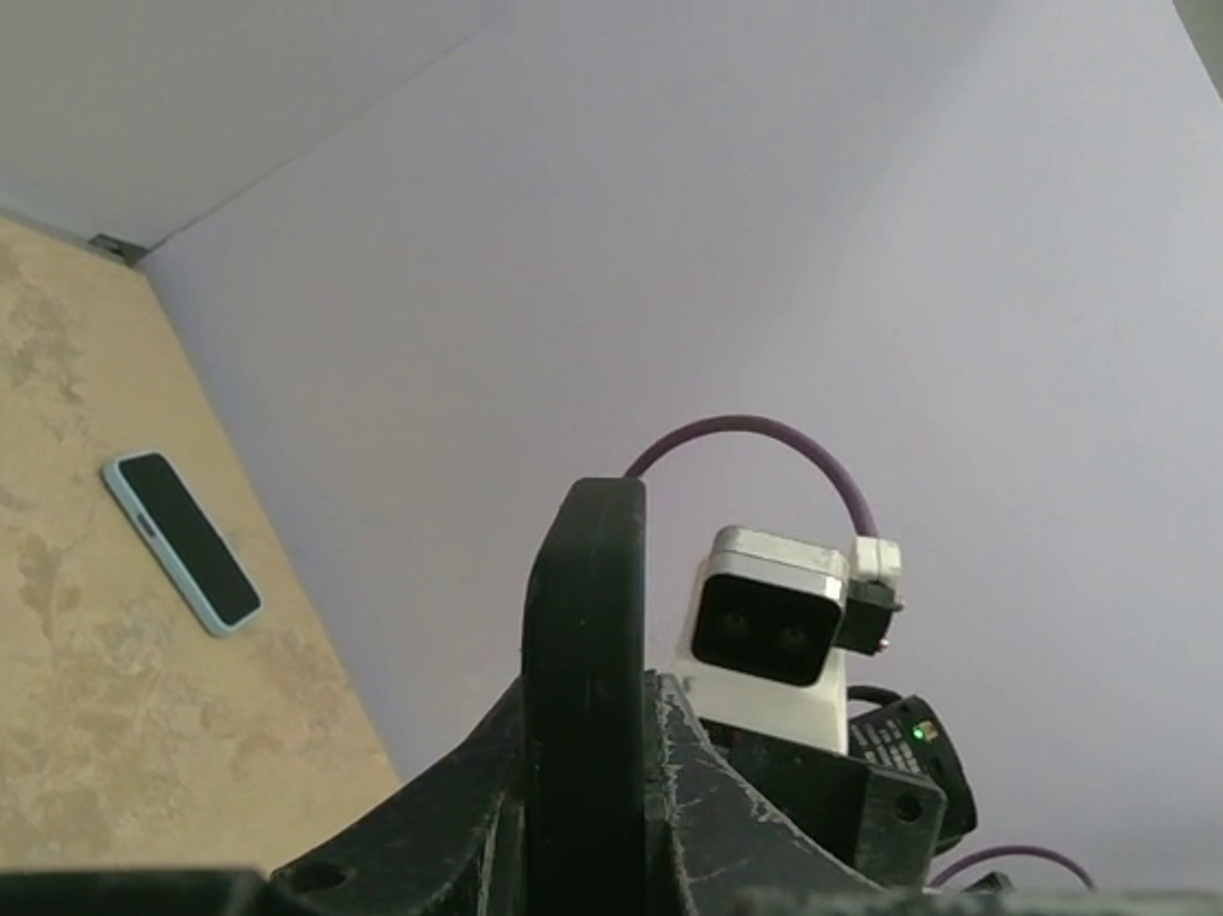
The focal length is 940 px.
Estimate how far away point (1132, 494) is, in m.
0.780
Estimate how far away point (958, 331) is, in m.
0.806
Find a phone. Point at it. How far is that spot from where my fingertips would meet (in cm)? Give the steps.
Where the fingertips would meet: pixel (601, 689), depth ≈ 14.8 cm
Phone: pixel (150, 491), depth ≈ 69.9 cm
Ahead = object depth - fingertip depth = 69.9 - 14.8 = 55.1 cm
Right of the fingertips ≈ -36.7 cm
Down from the fingertips ≈ -5.6 cm
Straight-line distance = √(ahead² + right² + down²) = √(55.1² + (-36.7)² + (-5.6)²) = 66.4 cm
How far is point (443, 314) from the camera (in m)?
0.871
